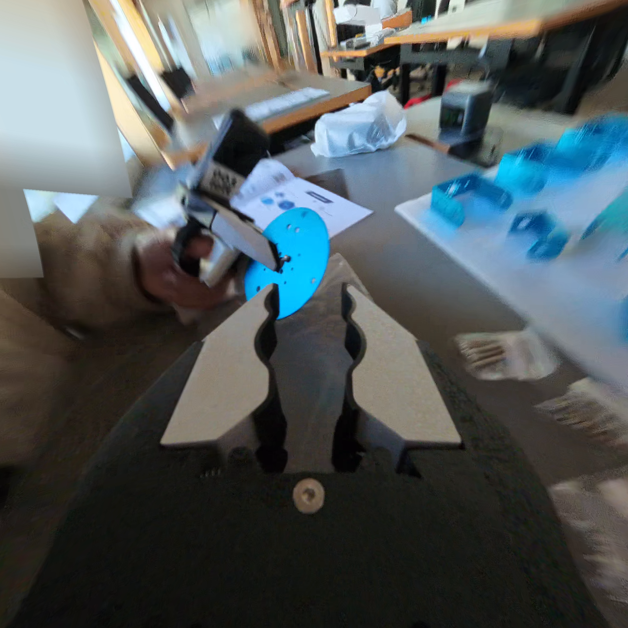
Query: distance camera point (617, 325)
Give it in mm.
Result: 190 millimetres
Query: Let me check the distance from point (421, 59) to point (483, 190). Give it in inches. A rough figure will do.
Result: 74 inches
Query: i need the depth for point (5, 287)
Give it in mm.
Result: 261 millimetres
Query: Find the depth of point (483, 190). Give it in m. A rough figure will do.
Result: 0.32 metres
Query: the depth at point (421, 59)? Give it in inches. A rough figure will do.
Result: 61 inches
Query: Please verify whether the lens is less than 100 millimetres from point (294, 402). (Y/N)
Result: N
